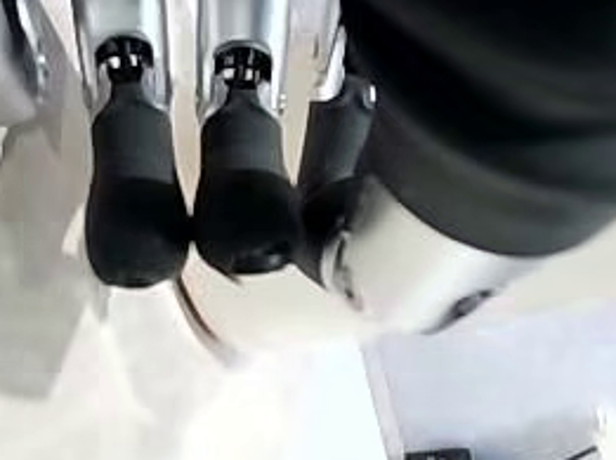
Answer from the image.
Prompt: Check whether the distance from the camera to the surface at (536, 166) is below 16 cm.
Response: yes

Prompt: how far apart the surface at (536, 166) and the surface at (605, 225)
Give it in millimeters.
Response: 13 mm

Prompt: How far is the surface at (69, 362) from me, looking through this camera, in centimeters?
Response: 14.9 cm

